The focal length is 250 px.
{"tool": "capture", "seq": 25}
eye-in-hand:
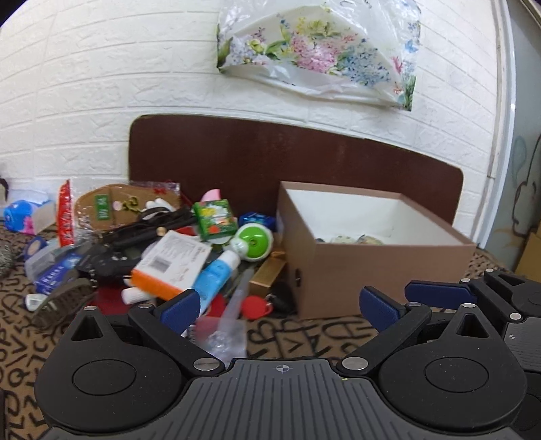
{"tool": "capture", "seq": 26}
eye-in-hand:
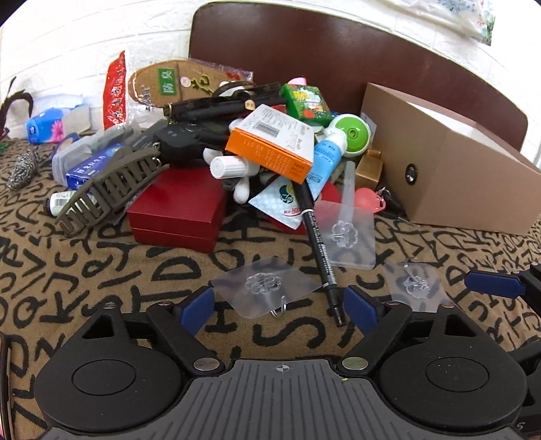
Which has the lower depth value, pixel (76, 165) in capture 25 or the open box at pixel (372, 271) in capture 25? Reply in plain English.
Closer: the open box at pixel (372, 271) in capture 25
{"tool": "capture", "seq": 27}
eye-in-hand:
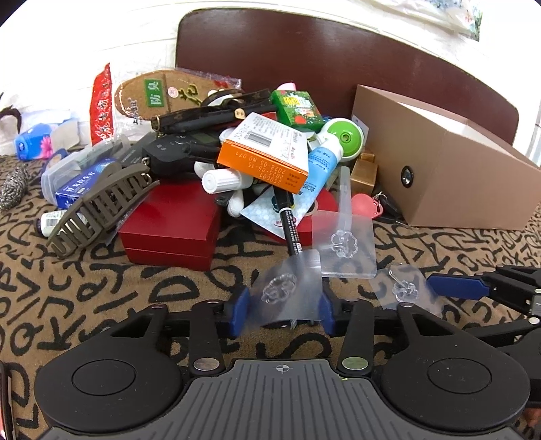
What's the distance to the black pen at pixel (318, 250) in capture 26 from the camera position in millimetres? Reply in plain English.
It's 172 millimeters away.
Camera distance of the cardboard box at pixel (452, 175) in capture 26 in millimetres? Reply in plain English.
222 millimeters or so.
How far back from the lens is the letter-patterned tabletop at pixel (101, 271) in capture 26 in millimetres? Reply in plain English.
153 millimeters, roughly.
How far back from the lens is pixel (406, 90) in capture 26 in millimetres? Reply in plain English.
Approximately 398 millimeters.
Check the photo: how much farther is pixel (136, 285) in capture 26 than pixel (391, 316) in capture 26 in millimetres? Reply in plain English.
Roughly 63 millimeters farther from the camera.
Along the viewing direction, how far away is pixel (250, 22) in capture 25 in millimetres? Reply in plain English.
About 342 millimeters.
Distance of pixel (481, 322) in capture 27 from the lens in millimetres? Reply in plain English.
I'd estimate 156 millimeters.
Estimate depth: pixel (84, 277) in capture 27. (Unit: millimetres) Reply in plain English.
147 millimeters.
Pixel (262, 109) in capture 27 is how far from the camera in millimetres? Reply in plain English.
I'd say 278 millimeters.
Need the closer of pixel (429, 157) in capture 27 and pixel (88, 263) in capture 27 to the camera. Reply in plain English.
Pretty sure it's pixel (88, 263) in capture 27.
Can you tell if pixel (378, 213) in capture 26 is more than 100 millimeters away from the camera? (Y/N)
Y
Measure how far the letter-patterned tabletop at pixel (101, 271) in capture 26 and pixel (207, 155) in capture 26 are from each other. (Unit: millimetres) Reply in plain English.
Best guess: 133 millimeters.
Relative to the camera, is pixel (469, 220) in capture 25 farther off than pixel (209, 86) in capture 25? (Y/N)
Y
